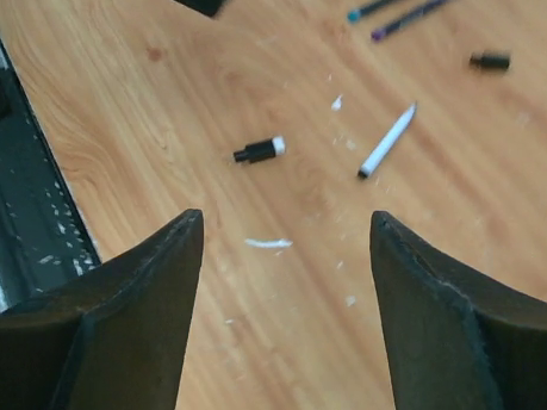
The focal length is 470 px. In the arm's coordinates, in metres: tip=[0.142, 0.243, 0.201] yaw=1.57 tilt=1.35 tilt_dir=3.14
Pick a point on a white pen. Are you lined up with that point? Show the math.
White pen: pixel (386, 143)
Spot straight below the gripper: (273, 318)
Error right in the picture ~ 0.090 m
Error up in the picture ~ 0.135 m
Picture right, in the arm's axes = (cos(yaw), sin(yaw)) = (cos(1.57), sin(1.57)) = (0.001, 1.000)
Picture up, in the arm's axes = (-sin(yaw), cos(yaw)) = (-1.000, 0.001)
Move = error right * picture right + error up * picture up = 0.090 * (0.001, 1.000) + 0.135 * (-1.000, 0.001) = (-0.135, 0.090) m
Target = tip + move = (0.142, 0.243) + (-0.135, 0.090) = (0.007, 0.333) m
Length of the move = sqrt((-0.135)**2 + 0.090**2) = 0.162 m
Lined up (within 0.02 m)? 0.162 >= 0.02, so no
